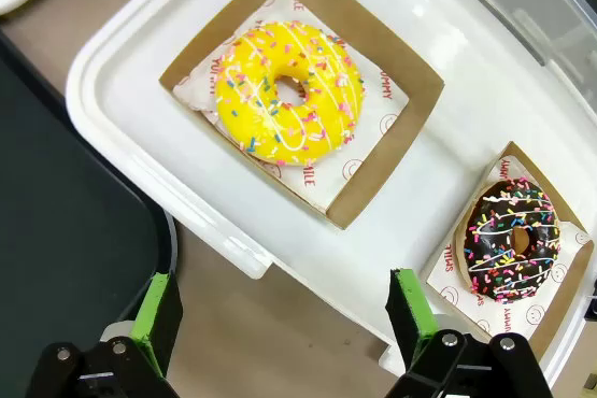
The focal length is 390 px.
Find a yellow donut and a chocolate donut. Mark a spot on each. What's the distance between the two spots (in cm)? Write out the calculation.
Yellow donut: at (279, 132), depth ≈ 22.1 cm
Chocolate donut: at (506, 272), depth ≈ 23.7 cm
Offset in the image plane ≈ 17.9 cm
Depth offset = 23.7 - 22.1 = 1.6 cm
Total distance = sqrt(offset in the image plane^2 + depth offset^2) = sqrt(17.9^2 + 1.6^2) = 18.0 cm
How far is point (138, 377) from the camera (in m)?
0.081
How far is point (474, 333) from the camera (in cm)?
25.1
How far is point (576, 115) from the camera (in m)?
0.321
